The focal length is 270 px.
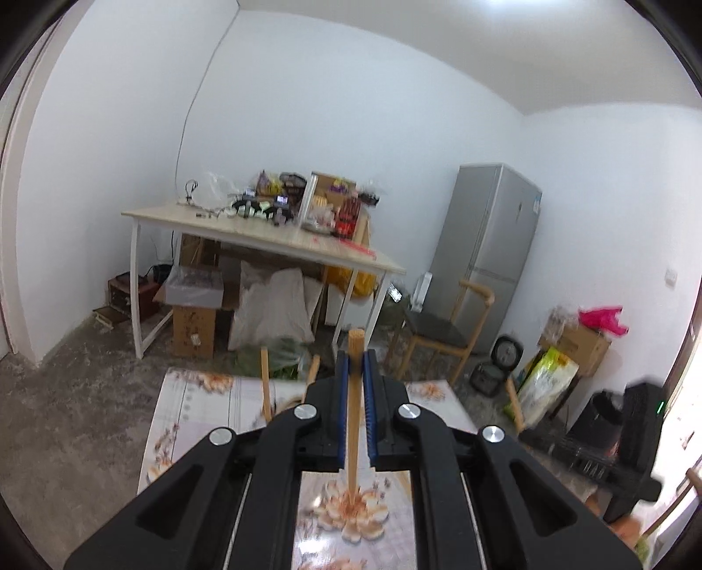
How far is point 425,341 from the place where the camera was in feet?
4.29

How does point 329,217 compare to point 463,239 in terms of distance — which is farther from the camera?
point 463,239

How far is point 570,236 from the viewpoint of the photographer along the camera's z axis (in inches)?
63.80

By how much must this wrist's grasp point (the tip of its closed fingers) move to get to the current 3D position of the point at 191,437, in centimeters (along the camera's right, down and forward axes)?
(-28.2, 21.6, 23.4)

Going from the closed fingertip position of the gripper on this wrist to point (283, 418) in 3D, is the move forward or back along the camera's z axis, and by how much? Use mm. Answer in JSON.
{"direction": "back", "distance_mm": 55}

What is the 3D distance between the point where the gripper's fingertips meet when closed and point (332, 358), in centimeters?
155.4

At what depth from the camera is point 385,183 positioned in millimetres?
1935

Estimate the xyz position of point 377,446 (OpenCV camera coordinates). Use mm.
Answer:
(8, 44, 70)

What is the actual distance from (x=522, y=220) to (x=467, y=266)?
2.175 ft

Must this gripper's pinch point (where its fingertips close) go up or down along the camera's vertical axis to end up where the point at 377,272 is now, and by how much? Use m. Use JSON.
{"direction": "up", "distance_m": 0.128}

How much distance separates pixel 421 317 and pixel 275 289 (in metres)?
0.87

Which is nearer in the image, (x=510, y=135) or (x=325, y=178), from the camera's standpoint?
(x=325, y=178)

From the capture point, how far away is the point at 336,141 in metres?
2.00

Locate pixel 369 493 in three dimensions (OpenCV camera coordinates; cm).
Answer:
(3.0, 34.0, 37.3)

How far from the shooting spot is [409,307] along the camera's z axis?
231.0 centimetres

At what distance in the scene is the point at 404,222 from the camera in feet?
7.68

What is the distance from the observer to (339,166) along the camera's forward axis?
2.08m

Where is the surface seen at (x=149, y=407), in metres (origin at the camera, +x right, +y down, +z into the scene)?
(-0.834, 0.466, 0.812)

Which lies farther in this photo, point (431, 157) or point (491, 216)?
point (431, 157)

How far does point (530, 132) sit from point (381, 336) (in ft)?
8.97

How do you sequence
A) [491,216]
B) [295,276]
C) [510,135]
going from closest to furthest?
[295,276], [491,216], [510,135]

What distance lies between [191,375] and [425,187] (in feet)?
7.75

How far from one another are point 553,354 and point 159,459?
1.94 metres

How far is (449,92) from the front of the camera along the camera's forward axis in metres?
1.99

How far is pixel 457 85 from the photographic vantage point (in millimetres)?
1970

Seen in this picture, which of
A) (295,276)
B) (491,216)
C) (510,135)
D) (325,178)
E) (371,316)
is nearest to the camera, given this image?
(371,316)

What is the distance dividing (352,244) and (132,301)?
1116 millimetres
